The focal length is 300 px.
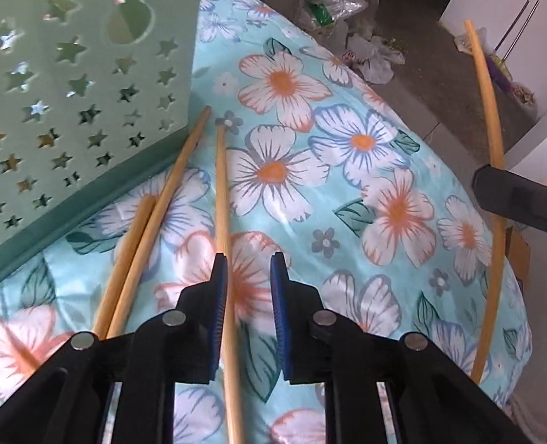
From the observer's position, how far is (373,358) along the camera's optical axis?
0.073 meters

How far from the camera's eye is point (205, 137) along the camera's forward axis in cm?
17.7

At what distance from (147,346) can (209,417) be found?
78 mm

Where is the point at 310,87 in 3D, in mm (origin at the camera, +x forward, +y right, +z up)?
(202, 29, 97)

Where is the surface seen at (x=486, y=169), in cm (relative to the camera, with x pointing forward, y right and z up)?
(10.7, 9.5, 2.0)

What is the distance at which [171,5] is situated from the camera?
0.078 metres

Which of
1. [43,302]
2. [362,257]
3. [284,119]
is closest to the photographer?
[43,302]

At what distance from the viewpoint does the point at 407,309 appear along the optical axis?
0.162 metres

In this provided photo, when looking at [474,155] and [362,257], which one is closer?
[362,257]

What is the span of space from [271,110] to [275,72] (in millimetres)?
33

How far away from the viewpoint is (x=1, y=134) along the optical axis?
65 millimetres

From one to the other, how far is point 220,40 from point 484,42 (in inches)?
99.62

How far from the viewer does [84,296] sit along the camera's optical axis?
4.72 inches

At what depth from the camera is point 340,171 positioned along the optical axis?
0.187 m

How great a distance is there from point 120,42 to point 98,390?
0.351 ft

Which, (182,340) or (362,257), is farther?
(362,257)

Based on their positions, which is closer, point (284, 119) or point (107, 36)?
point (107, 36)

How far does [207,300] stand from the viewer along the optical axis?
0.089 meters

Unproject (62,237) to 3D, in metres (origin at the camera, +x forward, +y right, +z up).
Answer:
(0.130, -0.111, -0.011)

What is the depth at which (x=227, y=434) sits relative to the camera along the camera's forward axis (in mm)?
114

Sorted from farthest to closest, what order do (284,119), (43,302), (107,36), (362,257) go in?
(284,119) > (362,257) > (43,302) > (107,36)

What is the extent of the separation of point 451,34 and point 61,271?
281.7cm

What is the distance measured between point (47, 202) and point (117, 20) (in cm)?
9.1
